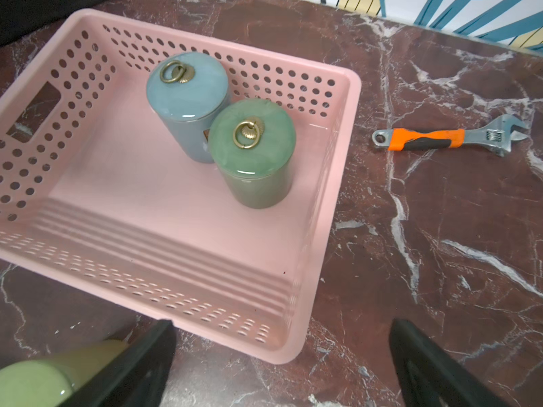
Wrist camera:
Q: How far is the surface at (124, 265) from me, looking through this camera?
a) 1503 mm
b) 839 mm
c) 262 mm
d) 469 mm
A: c) 262 mm
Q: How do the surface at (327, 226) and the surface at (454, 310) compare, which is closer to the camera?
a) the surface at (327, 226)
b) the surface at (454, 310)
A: a) the surface at (327, 226)
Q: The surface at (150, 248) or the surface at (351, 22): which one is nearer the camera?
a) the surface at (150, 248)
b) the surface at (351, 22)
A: a) the surface at (150, 248)
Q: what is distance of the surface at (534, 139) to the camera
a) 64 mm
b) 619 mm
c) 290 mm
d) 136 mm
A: c) 290 mm
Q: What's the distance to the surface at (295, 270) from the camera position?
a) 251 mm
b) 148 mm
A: a) 251 mm
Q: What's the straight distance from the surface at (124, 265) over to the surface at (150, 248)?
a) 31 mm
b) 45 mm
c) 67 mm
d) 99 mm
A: a) 31 mm
